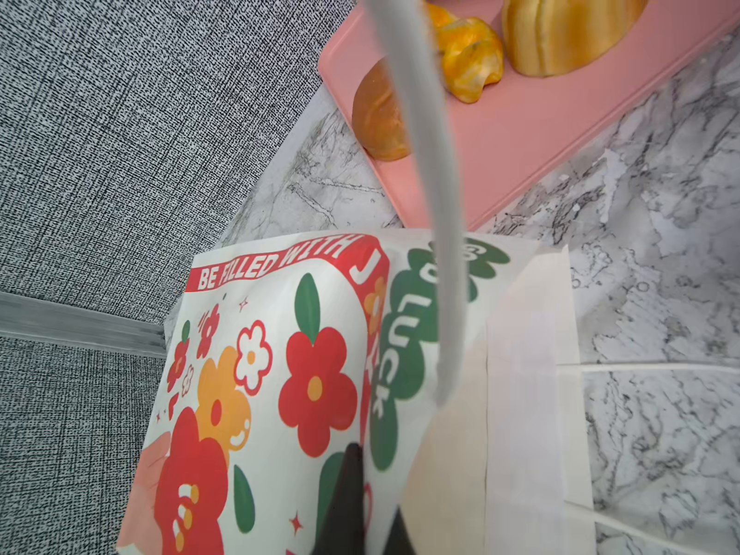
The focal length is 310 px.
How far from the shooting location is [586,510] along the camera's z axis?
15.9cm

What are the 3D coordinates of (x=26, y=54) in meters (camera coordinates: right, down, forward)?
(-0.374, -0.225, 0.332)

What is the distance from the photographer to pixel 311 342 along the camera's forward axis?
0.124 m

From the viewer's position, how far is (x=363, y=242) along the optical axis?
0.425ft

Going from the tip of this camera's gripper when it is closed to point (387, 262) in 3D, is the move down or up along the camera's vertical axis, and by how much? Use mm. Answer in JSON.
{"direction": "up", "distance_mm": 58}

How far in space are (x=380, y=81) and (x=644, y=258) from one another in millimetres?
236

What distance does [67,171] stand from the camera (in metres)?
0.400

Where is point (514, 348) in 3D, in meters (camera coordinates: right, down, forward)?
(0.092, 0.043, 0.201)

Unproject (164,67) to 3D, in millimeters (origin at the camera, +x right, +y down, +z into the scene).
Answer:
(-264, -251, 396)

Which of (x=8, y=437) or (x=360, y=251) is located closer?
(x=360, y=251)

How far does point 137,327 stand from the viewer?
1.808 feet

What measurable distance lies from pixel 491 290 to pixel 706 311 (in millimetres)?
151

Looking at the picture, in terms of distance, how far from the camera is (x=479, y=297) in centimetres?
8.3

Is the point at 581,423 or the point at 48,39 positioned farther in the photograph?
the point at 48,39

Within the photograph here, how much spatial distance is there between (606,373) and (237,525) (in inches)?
7.60

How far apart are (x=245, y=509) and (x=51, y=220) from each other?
0.517 metres

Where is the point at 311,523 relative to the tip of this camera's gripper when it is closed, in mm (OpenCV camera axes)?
(-17, 25, 10)

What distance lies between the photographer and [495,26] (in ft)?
0.935

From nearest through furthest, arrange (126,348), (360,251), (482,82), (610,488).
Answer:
1. (360,251)
2. (610,488)
3. (482,82)
4. (126,348)

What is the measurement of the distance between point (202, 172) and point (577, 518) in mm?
558

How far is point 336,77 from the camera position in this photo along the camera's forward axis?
0.423m

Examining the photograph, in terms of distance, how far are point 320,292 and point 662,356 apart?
0.574 ft

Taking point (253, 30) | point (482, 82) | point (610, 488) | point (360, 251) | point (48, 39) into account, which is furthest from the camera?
point (253, 30)

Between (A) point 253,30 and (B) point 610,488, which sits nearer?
(B) point 610,488

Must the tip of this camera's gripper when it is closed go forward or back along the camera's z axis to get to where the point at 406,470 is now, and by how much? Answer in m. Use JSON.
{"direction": "back", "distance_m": 0.025}

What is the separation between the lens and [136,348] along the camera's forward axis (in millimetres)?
545

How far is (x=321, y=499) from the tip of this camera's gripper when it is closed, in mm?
24
